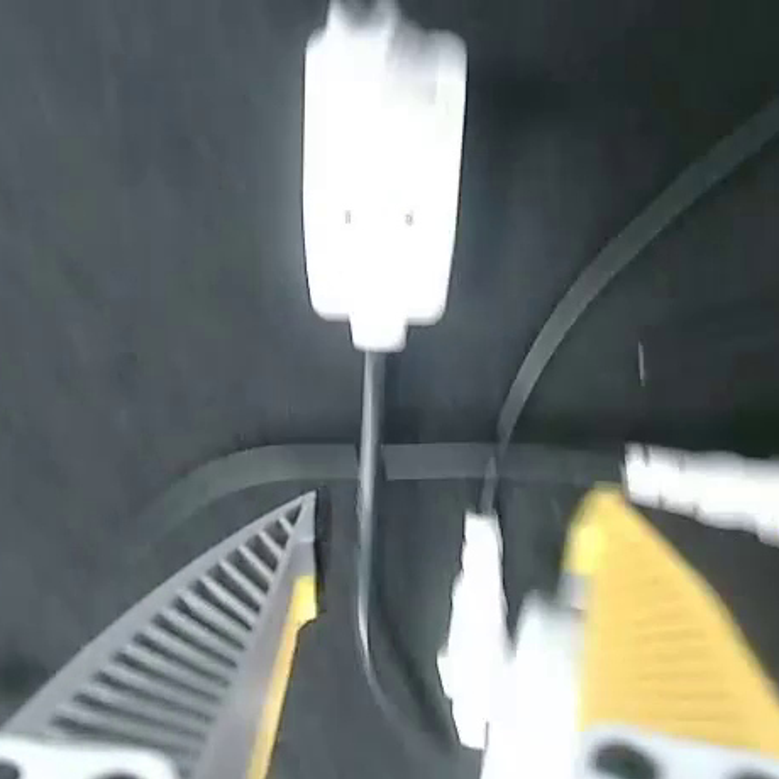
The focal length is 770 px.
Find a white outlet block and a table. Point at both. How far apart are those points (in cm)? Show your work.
White outlet block: pixel (381, 168), depth ≈ 12.9 cm
Table: pixel (43, 254), depth ≈ 16.6 cm
Gap in the image plane ≈ 7.2 cm
Depth gap = 16.6 - 12.9 = 3.7 cm
Total distance = √(gap in the image plane² + depth gap²) = √(7.2² + 3.7²) = 8.1 cm
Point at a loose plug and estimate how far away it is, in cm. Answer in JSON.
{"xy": [754, 500], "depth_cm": 16.2}
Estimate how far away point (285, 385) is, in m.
0.17
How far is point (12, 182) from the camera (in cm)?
16.1
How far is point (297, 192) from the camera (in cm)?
15.9
